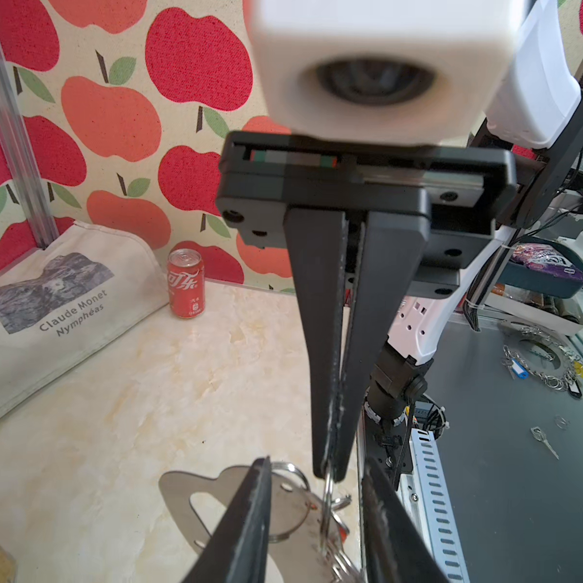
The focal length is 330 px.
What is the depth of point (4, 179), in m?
0.660
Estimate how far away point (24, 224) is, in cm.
72.0
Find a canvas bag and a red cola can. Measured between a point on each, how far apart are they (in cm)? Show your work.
Canvas bag: at (7, 323), depth ~ 45.8 cm
Red cola can: at (185, 283), depth ~ 58.3 cm
Offset across the image ~ 20.8 cm
Depth offset = 58.3 - 45.8 = 12.5 cm
Straight-line distance = sqrt(offset across the image**2 + depth offset**2) = sqrt(20.8**2 + 12.5**2) = 24.3 cm
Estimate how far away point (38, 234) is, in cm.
74.9
